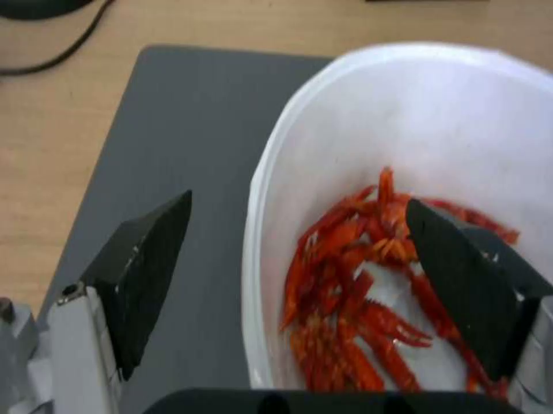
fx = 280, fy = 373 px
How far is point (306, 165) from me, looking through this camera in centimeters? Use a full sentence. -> The estimated depth of point (306, 165) from the camera is 16.6 cm.
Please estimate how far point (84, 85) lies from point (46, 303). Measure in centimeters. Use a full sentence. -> A straight line from point (84, 85) to point (46, 303) would be 18.7 cm long.
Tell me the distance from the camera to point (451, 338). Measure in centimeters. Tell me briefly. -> The image puts point (451, 338) at a depth of 17.4 cm.
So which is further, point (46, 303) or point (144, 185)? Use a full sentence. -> Comparing point (46, 303) with point (144, 185), the object at greater depth is point (144, 185).
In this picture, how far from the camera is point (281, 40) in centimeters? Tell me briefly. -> Along the camera's viewing axis, point (281, 40) is 34.7 cm out.
